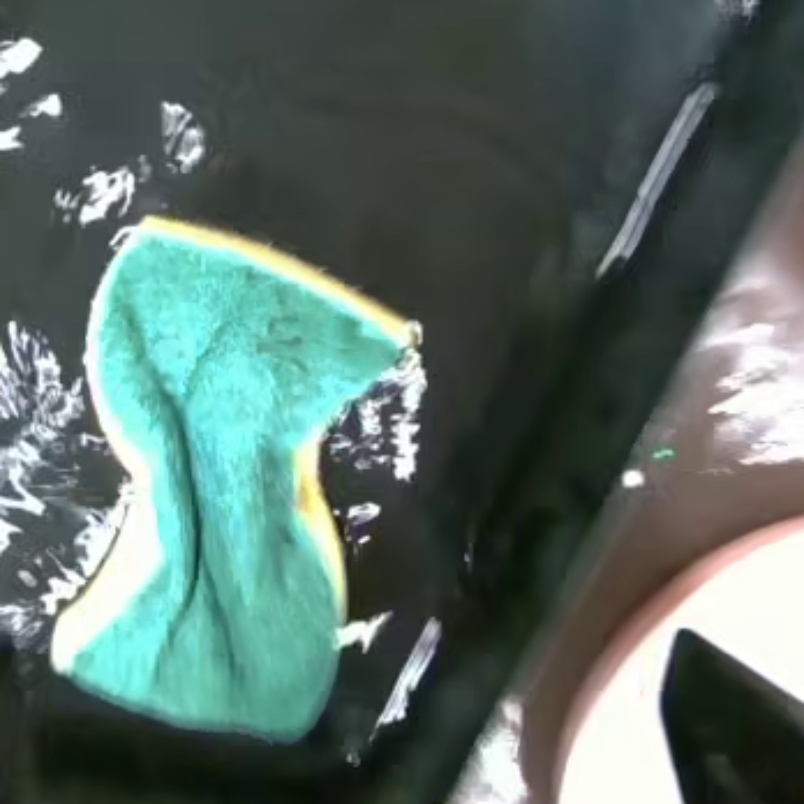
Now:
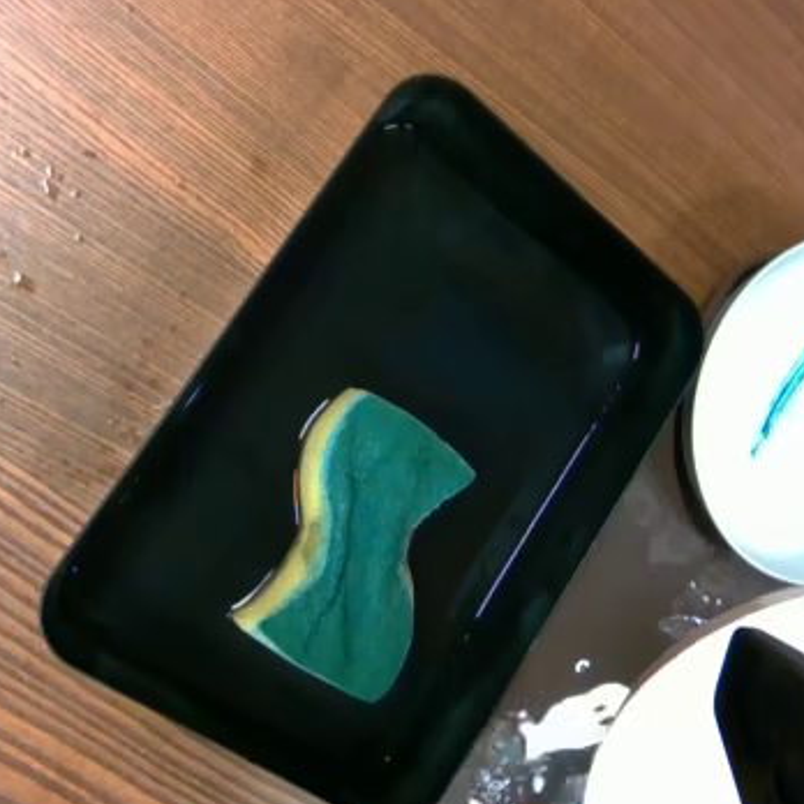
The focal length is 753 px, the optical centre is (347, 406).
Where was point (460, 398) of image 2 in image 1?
[356, 193]
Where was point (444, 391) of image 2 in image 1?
[319, 186]
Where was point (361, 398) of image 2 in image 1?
[133, 246]
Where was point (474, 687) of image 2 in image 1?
[472, 669]
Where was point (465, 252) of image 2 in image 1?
out of view
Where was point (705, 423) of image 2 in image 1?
out of view
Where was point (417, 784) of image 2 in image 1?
out of view
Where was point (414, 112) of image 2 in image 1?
out of view
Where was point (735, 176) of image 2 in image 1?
out of view
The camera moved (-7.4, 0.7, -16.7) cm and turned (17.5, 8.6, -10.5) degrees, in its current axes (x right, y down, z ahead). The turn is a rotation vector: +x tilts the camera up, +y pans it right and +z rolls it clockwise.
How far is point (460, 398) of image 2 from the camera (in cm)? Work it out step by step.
In image 1: (356, 193)
Lens distortion: small
With the camera's turn undone = (356, 193) rotated by (-17.5, -8.6, 10.5) degrees = (261, 422)
Shift in x = 261 − 460 = -199 px
Pixels from centre = 261 − 347 = -86 px
Depth = (focal length × move right − pixels from centre × move ahead) / shift = (753 × (-7.4) − (-86) × (-16.7)) / (-199) = (-5572.2 − 1436.2) / (-199) = -7008.4 / (-199) = 35.2 cm
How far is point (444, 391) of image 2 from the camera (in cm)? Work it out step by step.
In image 1: (319, 186)
Lens distortion: small
With the camera's turn undone = (319, 186) rotated by (-17.5, -8.6, 10.5) degrees = (227, 408)
Shift in x = 227 − 444 = -217 px
Pixels from centre = 227 − 347 = -120 px
Depth = (focal length × move right − pixels from centre × move ahead) / shift = (753 × (-7.4) − (-120) × (-16.7)) / (-217) = (-5572.2 − 2004) / (-217) = -7576.2 / (-217) = 34.9 cm
